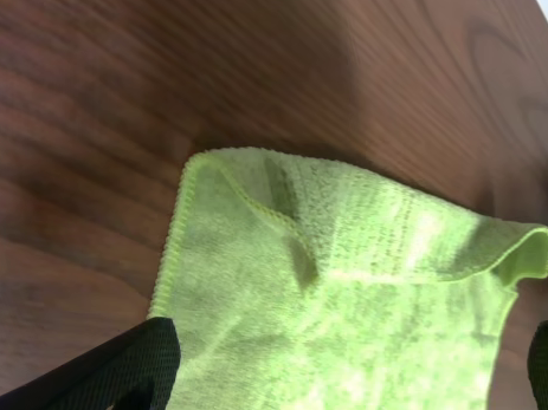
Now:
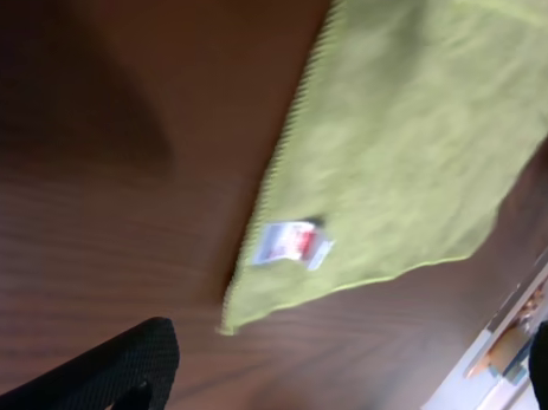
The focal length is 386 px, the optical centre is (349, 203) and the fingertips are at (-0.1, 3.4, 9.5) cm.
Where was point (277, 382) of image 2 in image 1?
out of view
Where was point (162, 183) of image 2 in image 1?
out of view
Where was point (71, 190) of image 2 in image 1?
out of view
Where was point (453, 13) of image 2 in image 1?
[289, 308]
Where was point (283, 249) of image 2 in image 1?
out of view
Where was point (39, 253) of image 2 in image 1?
out of view
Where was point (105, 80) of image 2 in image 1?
out of view
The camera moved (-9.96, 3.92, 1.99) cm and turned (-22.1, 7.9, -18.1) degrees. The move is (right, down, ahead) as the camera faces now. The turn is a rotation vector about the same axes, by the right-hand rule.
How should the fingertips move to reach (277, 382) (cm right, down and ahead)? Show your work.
Same point in image 1: out of view, so can't triangulate
Estimated depth ≈ 27.0 cm
Right of the camera ≈ -5.1 cm
Down from the camera ≈ 12.7 cm
Offset = (right, down, depth) - fingertips = (-5.1, 12.7, 27.0) - (-0.1, 3.4, 9.5) = (-5.0, 9.3, 17.5) cm
If I closed now, would that point be between the fingertips? no
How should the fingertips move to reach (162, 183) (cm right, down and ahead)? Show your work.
Same point in image 1: out of view, so can't triangulate
Estimated depth ≈ 12.2 cm
Right of the camera = (x - centre x) · depth / focal length = (162 - 349) · 12.2 / 386 = -5.9 cm
Down from the camera = (y - centre y) · depth / focal length = (183 - 203) · 12.2 / 386 = -0.6 cm
Offset = (right, down, depth) - fingertips = (-5.9, -0.6, 12.2) - (-0.1, 3.4, 9.5) = (-5.8, -4.0, 2.7) cm
If I closed now, would that point be between the fingertips? no
